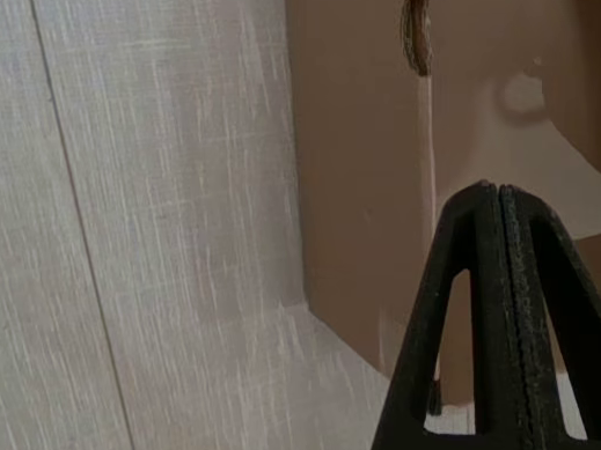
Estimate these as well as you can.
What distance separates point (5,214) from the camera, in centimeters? 33.4 centimeters
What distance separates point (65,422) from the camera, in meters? 0.367 meters
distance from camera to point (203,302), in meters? 0.377 meters
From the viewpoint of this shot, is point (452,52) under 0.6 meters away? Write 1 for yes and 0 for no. 1
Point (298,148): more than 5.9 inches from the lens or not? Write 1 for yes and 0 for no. 1
